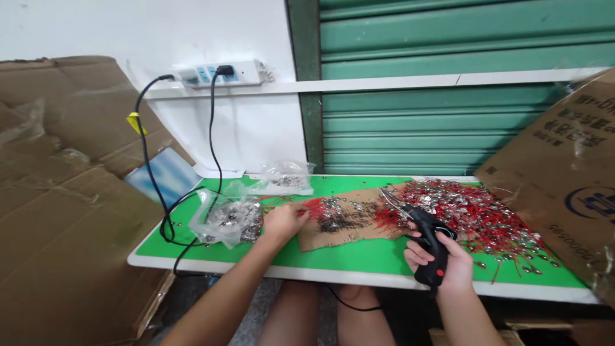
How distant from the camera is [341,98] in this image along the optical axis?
1.473 ft

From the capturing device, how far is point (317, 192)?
1.788 feet

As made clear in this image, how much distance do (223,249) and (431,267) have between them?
438 mm

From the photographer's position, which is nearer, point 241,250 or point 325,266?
point 325,266

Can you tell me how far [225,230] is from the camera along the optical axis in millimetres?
388

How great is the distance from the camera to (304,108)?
0.469m

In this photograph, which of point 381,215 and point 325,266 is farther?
point 381,215

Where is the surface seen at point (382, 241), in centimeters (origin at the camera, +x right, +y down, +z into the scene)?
(17.0, 20.7, 38.3)

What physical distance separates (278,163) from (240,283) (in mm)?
430

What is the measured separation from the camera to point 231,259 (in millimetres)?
400

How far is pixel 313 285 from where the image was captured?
441mm

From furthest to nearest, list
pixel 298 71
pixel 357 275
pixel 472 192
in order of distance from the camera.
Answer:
pixel 472 192 → pixel 298 71 → pixel 357 275

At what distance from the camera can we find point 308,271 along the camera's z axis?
335 millimetres

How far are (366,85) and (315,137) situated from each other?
20.1cm

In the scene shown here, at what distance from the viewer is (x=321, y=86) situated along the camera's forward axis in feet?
1.373

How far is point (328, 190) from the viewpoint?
0.546 meters

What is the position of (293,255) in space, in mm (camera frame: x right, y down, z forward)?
(-30, 246, 378)

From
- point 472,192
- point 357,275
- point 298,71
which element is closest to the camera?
point 357,275

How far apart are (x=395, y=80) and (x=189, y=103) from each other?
50.5 cm

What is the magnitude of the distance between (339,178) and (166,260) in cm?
55.5

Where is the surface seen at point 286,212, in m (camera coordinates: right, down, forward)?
(-0.045, 0.116, 0.379)

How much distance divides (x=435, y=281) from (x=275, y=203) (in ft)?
1.361

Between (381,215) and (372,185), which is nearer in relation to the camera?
(381,215)
